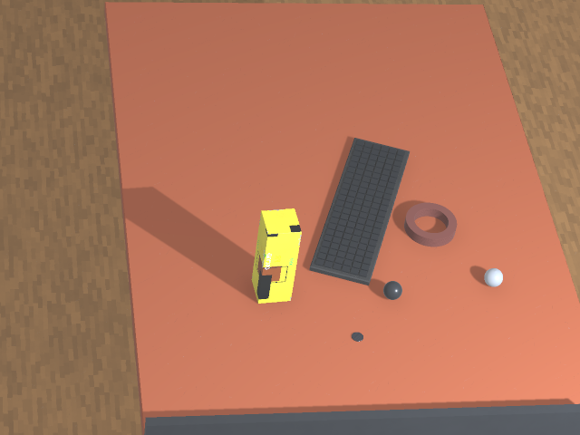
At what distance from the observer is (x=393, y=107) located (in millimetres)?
4247

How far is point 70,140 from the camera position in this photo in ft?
16.559

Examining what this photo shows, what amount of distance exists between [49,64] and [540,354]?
2082mm

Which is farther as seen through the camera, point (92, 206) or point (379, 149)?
point (92, 206)

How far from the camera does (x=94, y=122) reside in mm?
5111

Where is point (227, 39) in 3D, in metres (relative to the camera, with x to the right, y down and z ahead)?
(-0.151, -0.427, 4.358)

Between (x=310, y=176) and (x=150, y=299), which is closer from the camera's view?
(x=150, y=299)

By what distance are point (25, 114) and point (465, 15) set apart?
1.330m

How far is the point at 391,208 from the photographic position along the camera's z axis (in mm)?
3983

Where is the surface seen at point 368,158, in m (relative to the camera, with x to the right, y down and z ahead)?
(0.176, -0.134, 4.090)

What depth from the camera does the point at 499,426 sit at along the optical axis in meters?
3.443

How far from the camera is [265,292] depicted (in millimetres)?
3734

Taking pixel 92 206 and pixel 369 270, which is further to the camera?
pixel 92 206

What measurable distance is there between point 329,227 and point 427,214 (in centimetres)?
23.2

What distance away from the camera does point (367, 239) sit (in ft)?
12.794

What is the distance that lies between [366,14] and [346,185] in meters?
0.644

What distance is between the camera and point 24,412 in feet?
14.274
